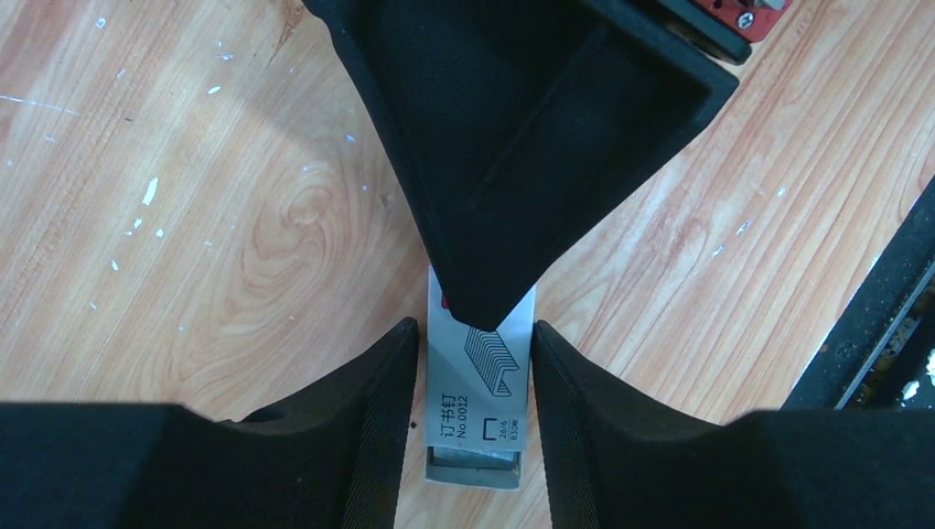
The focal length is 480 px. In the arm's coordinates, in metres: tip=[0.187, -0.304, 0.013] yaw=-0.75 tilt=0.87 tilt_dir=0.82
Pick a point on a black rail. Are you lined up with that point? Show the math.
Black rail: at (871, 320)
Going straight down, the gripper lands at: (473, 328)
Error right in the picture ≈ 0.133 m
Error up in the picture ≈ 0.004 m
Picture right, in the arm's axes = (cos(yaw), sin(yaw)) = (cos(-0.75), sin(-0.75)) = (0.732, -0.682)
Picture up, in the arm's axes = (-sin(yaw), cos(yaw)) = (0.682, 0.732)
Move = error right × picture right + error up × picture up = 0.133 × (0.732, -0.682) + 0.004 × (0.682, 0.732) = (0.100, -0.088) m
Goal = tip + move = (0.187, -0.304) + (0.100, -0.088) = (0.287, -0.392) m
Distance to move = √(0.100² + (-0.088)²) = 0.133 m
Lined up (within 0.02 m)? 0.133 ≥ 0.02, so no
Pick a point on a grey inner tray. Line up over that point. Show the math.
Grey inner tray: at (476, 468)
Going straight down, the gripper lands at: (473, 328)
Error right in the picture ≈ 0.002 m
Error up in the picture ≈ -0.045 m
Picture right, in the arm's axes = (cos(yaw), sin(yaw)) = (cos(-0.75), sin(-0.75)) = (0.732, -0.682)
Picture up, in the arm's axes = (-sin(yaw), cos(yaw)) = (0.682, 0.732)
Move = error right × picture right + error up × picture up = 0.002 × (0.732, -0.682) + (-0.045) × (0.682, 0.732) = (-0.029, -0.034) m
Goal = tip + move = (0.187, -0.304) + (-0.029, -0.034) = (0.158, -0.338) m
Distance to move = √((-0.029)² + (-0.034)²) = 0.045 m
Lined up already (within 0.02 m)? 0.045 ≥ 0.02, so no
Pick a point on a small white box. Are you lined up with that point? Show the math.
Small white box: at (485, 408)
Going straight down, the gripper lands at: (473, 328)
Error right in the picture ≈ 0.004 m
Error up in the picture ≈ -0.022 m
Picture right, in the arm's axes = (cos(yaw), sin(yaw)) = (cos(-0.75), sin(-0.75)) = (0.732, -0.682)
Picture up, in the arm's axes = (-sin(yaw), cos(yaw)) = (0.682, 0.732)
Move = error right × picture right + error up × picture up = 0.004 × (0.732, -0.682) + (-0.022) × (0.682, 0.732) = (-0.012, -0.019) m
Goal = tip + move = (0.187, -0.304) + (-0.012, -0.019) = (0.175, -0.323) m
Distance to move = √((-0.012)² + (-0.019)²) = 0.022 m
Lined up (within 0.02 m)? 0.022 ≥ 0.02, so no
